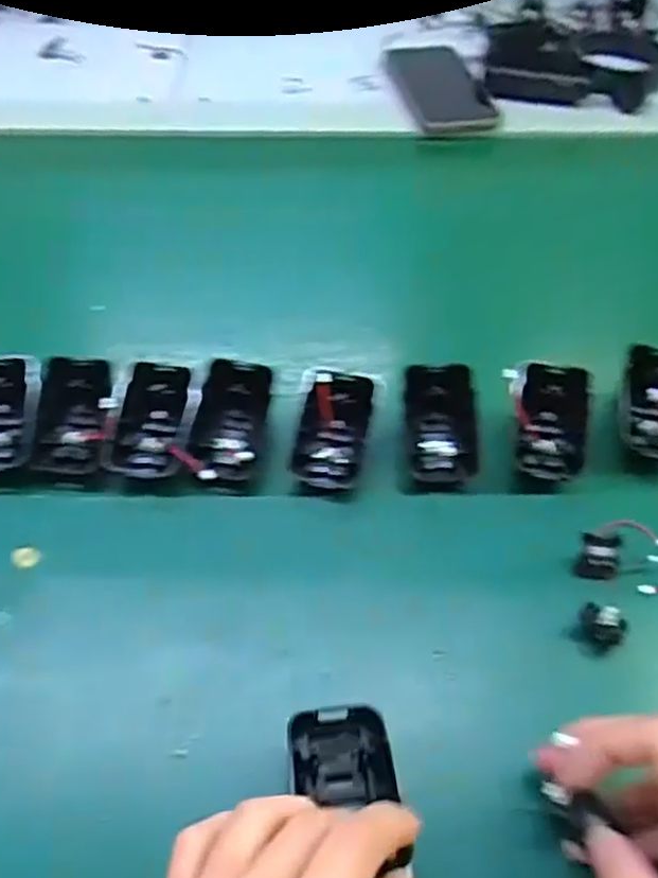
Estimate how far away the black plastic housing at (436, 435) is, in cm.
45.2
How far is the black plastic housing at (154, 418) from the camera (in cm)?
44.6
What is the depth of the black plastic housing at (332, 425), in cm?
44.4
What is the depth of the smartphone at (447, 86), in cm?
74.8
